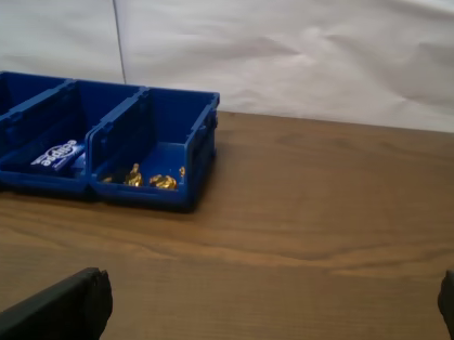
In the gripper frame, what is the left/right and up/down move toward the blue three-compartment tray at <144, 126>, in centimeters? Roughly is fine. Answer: 17 to the left, 9 down
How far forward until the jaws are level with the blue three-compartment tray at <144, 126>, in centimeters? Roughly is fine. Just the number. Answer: 34
